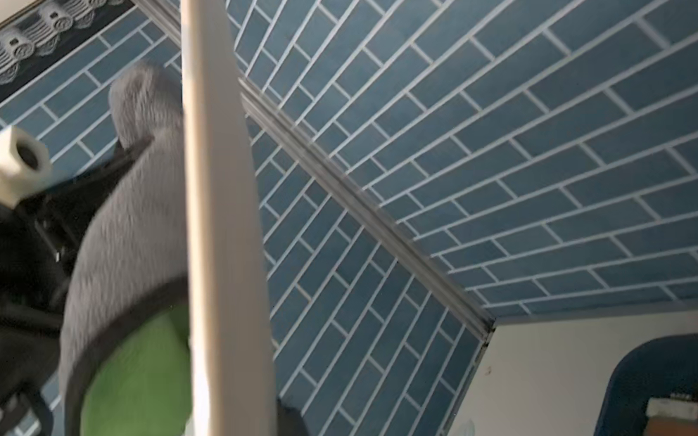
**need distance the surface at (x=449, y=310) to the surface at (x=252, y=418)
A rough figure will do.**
888 mm

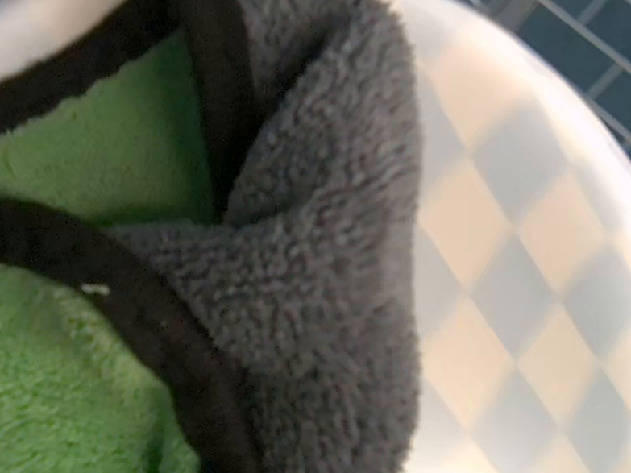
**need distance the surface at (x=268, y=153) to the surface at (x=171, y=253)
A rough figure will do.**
19 mm

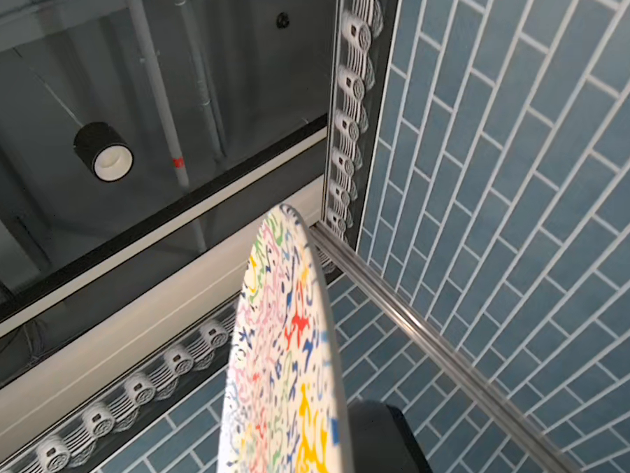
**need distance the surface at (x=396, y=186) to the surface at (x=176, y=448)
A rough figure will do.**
546 mm

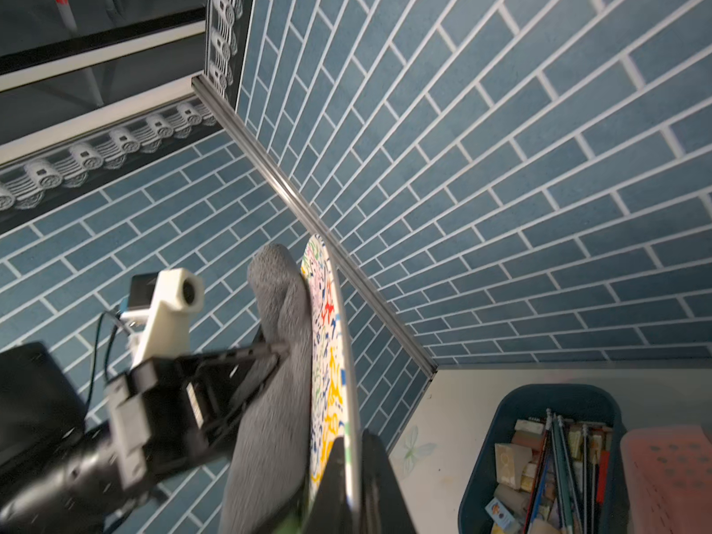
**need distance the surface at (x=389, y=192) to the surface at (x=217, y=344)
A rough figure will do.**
464 mm

